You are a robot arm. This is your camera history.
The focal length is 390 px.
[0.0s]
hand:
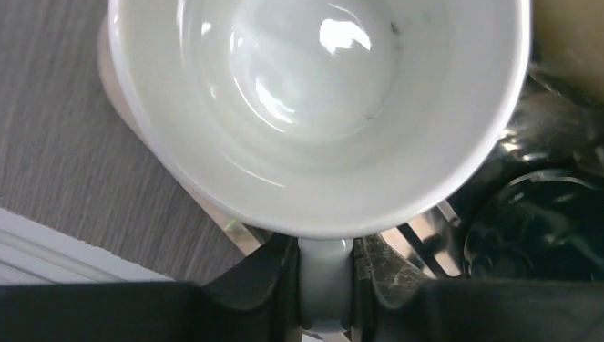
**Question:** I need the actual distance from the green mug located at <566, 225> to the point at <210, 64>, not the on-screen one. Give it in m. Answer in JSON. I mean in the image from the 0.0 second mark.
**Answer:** {"value_m": 0.127}

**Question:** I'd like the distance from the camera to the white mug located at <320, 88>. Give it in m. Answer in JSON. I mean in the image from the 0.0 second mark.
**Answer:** {"value_m": 0.123}

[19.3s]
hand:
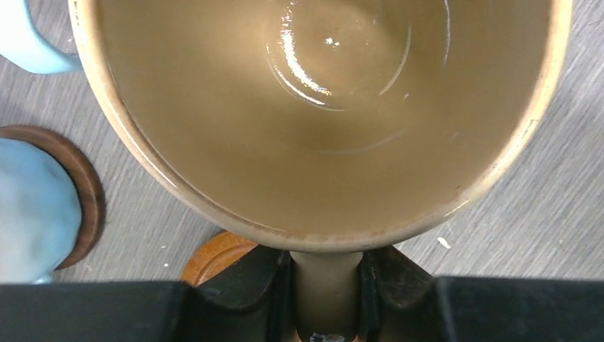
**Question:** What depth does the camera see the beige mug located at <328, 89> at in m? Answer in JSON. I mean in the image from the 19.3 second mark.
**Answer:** {"value_m": 0.137}

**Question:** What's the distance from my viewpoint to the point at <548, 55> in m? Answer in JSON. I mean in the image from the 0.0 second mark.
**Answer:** {"value_m": 0.111}

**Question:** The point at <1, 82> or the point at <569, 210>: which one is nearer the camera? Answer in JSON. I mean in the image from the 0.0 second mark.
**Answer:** {"value": "point at <569, 210>"}

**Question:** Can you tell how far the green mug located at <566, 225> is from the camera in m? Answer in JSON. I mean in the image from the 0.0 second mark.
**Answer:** {"value_m": 0.127}

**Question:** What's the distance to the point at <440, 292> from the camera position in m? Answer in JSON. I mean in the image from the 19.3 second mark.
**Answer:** {"value_m": 0.036}

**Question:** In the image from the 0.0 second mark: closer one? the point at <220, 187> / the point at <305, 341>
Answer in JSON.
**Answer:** {"value": "point at <220, 187>"}

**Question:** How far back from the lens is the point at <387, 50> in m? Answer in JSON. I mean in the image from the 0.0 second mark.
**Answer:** {"value_m": 0.120}

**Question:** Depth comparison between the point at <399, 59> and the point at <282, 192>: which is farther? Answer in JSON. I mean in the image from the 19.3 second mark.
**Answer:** {"value": "point at <399, 59>"}

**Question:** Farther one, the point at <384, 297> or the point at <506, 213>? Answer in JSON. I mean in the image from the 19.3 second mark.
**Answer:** {"value": "point at <506, 213>"}

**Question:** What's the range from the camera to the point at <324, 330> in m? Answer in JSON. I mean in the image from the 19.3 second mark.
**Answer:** {"value_m": 0.103}

